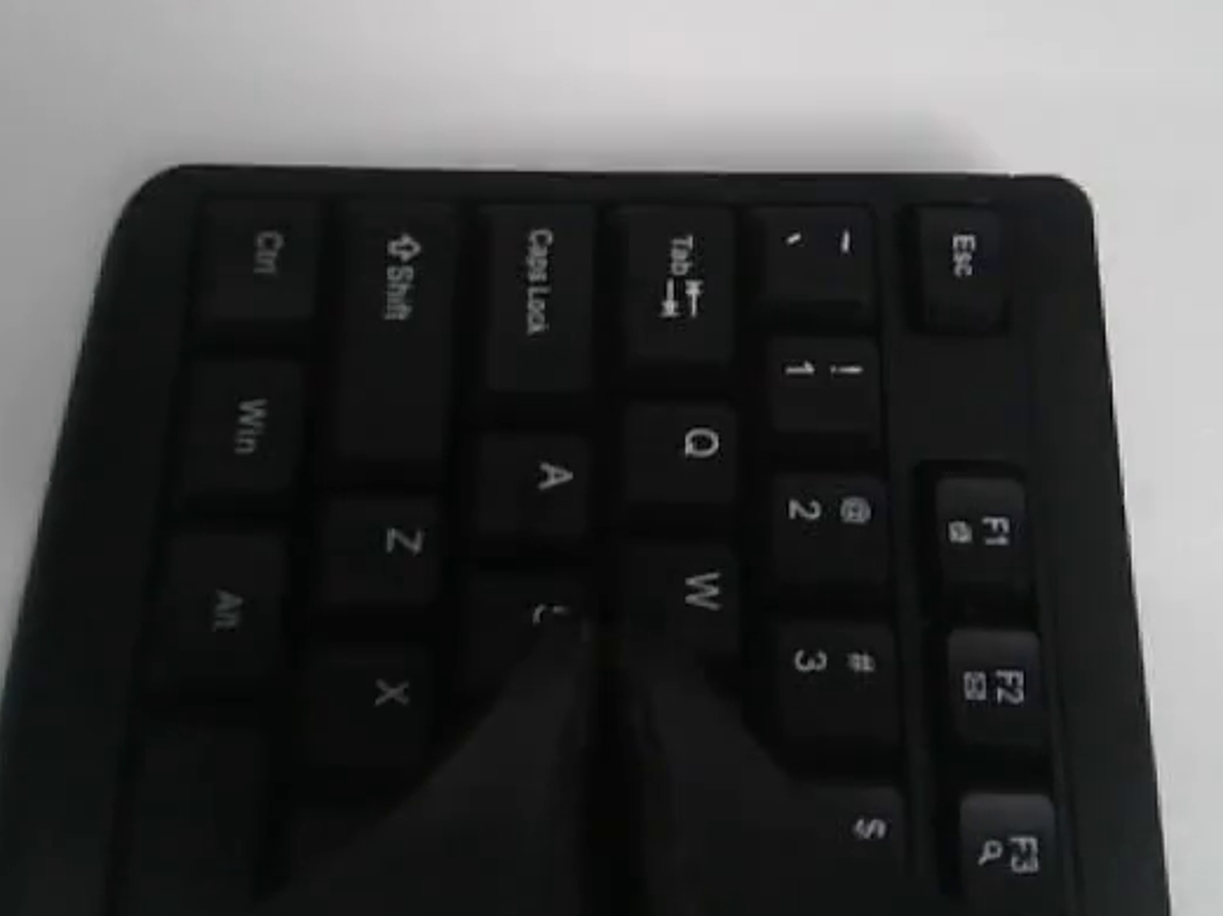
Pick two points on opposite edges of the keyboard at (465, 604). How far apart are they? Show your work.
Real size: about 14.2 cm
Edges: (21, 606), (1131, 603)
Apparent size = sqrt((1131 - 21)^2 + (606 - 603)^2) = 1110 px
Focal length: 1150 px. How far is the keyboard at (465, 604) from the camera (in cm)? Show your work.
Distance from the camera = focal length * real size / apparent size = 1150 * 14.2 / 1110 = 14.7 cm
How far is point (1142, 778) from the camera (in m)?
0.139
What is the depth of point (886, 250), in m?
0.159
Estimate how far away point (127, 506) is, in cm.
15.2
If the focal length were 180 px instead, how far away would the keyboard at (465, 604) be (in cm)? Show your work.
Distance from the camera = focal length * real size / apparent size = 180 * 14.2 / 1110 = 2.3 cm
